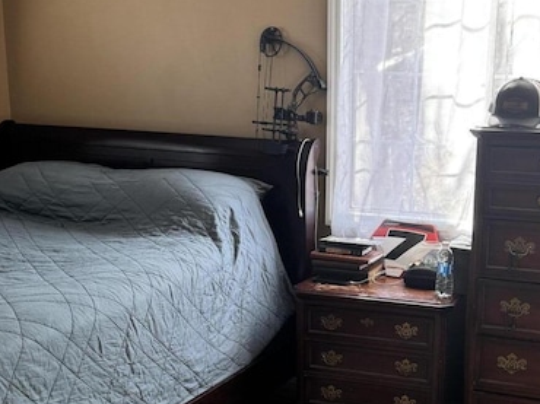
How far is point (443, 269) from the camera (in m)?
3.16
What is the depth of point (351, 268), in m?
3.28
